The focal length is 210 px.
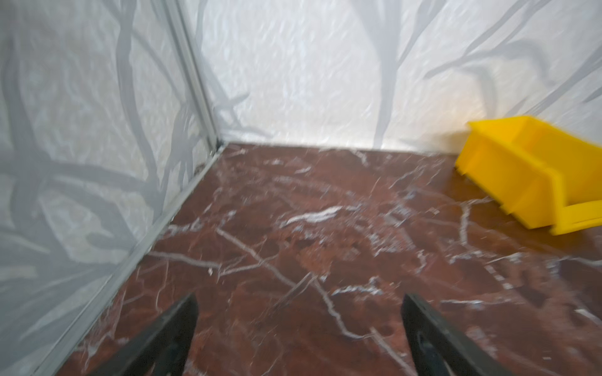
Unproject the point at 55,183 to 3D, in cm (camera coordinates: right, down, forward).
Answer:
(-28.4, -0.4, 24.5)

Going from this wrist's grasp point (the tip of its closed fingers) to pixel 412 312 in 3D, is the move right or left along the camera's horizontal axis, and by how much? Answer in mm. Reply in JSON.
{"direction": "right", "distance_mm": 47}

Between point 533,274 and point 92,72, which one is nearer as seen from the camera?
point 533,274

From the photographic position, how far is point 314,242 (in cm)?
28.5

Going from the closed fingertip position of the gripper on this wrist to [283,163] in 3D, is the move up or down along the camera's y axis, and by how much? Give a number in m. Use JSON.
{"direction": "up", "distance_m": 0.093}

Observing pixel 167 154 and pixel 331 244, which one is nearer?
pixel 331 244

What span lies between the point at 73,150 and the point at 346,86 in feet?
1.408

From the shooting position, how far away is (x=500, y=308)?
8.63 inches

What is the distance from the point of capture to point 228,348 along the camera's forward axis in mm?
202

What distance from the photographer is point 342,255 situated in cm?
27.0

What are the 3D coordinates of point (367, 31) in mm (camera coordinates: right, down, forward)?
(114, -249, 362)

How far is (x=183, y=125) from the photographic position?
1.441 feet

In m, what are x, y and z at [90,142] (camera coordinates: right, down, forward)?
(-0.275, -0.054, 0.276)

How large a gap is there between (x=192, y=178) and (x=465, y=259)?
0.507 meters

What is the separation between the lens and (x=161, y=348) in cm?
7.1

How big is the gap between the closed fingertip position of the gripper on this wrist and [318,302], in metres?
0.152

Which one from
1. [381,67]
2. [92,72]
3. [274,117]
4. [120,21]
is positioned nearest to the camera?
[92,72]

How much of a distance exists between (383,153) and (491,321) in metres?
0.295

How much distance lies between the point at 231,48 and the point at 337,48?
0.663 ft

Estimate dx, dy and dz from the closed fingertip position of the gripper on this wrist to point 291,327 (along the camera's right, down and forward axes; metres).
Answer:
(-0.009, 0.082, 0.119)

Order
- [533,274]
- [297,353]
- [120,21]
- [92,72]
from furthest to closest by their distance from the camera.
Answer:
[120,21], [92,72], [533,274], [297,353]

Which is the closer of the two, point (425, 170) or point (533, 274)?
point (533, 274)

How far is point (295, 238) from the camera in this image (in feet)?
0.954

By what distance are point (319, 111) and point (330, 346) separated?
1.279ft

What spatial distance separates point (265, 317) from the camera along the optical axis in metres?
0.221

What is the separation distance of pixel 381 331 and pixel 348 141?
0.363 metres

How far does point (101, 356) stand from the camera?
0.655 feet
